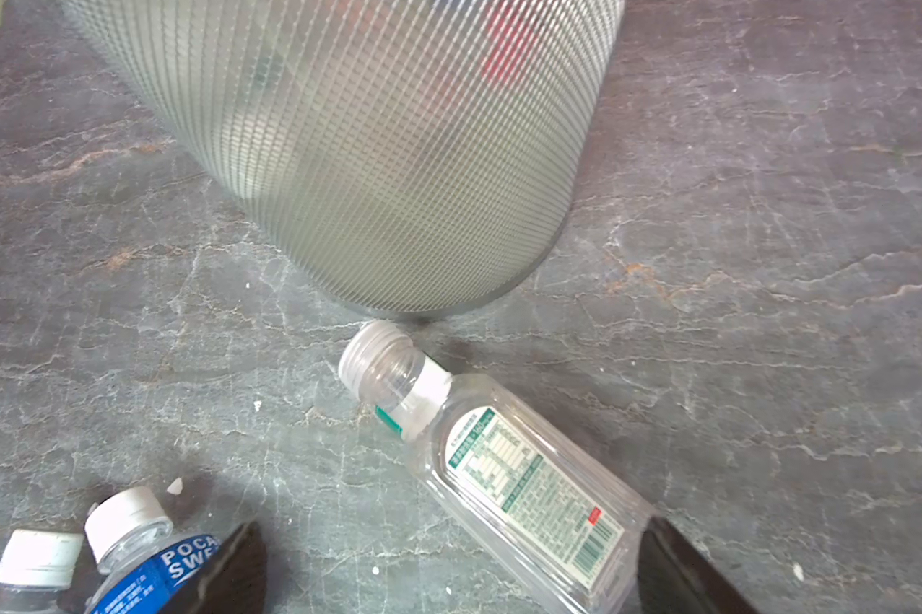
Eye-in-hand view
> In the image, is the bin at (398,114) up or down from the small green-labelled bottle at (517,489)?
up
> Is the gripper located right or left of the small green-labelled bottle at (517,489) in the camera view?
left
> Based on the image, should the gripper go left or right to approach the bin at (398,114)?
left
